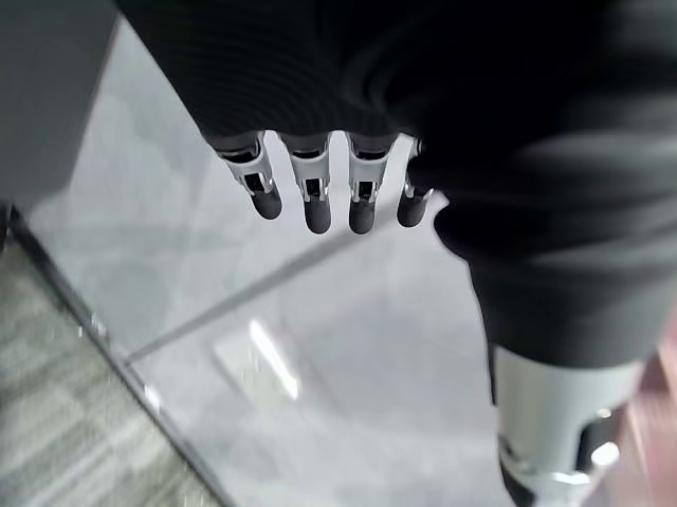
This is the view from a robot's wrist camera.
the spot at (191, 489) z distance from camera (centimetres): 61.3
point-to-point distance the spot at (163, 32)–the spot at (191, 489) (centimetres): 75.1
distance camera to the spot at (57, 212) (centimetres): 51.0
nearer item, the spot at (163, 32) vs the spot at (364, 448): spot at (163, 32)
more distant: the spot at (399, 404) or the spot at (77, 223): spot at (77, 223)
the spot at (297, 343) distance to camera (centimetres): 38.2
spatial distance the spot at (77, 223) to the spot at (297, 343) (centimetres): 40.2
